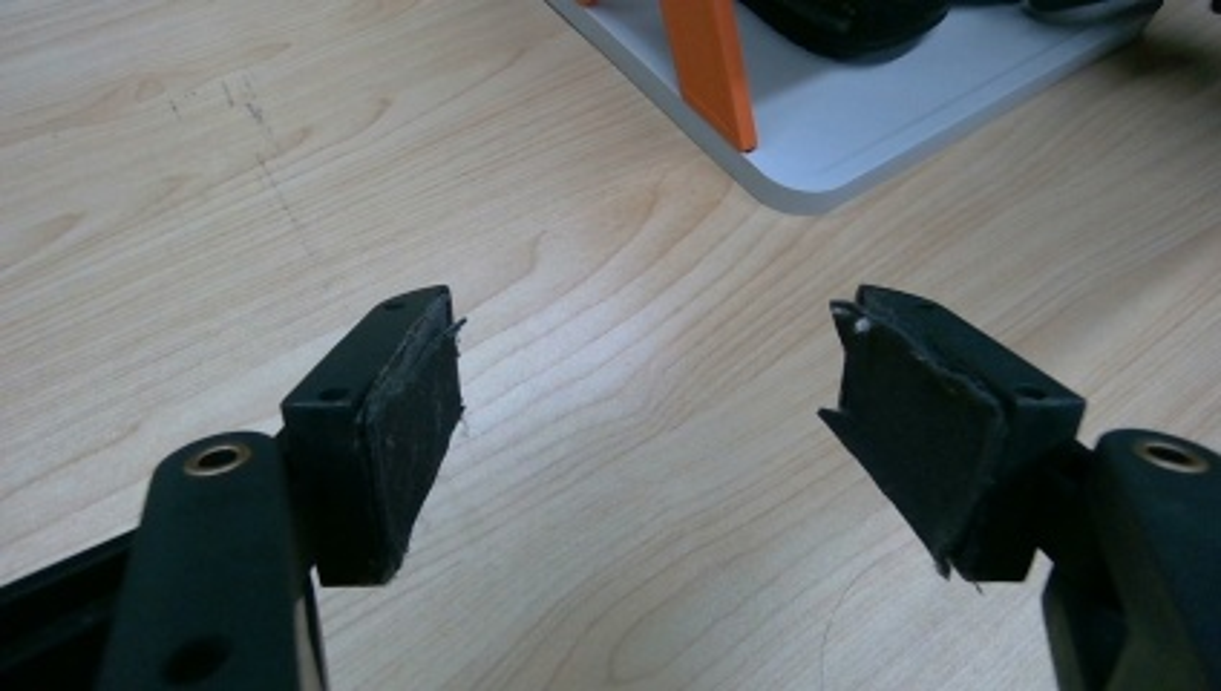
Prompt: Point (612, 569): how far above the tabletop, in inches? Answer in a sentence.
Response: Measured up from the tabletop, point (612, 569) is at 0.0 inches.

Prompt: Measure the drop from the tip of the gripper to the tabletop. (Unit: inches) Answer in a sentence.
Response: The tool tip's height over the tabletop is 3.2 inches.

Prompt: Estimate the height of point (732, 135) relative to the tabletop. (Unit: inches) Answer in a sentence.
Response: Point (732, 135) is 0.6 inches above the tabletop.

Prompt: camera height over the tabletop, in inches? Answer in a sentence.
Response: The lens's height over the tabletop is 6.7 inches.

